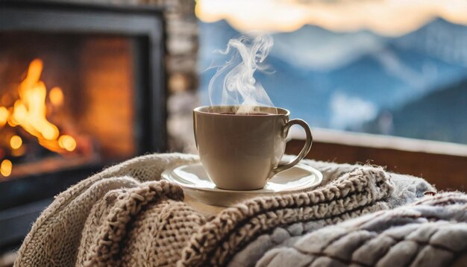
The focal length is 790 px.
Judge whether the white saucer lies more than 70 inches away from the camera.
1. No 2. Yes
1.
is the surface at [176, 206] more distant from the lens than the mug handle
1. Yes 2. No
2.
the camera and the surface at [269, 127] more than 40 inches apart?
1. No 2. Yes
1.
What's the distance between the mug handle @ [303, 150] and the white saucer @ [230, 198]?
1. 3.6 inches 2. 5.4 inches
1.
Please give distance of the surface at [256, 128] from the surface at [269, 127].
0.5 inches
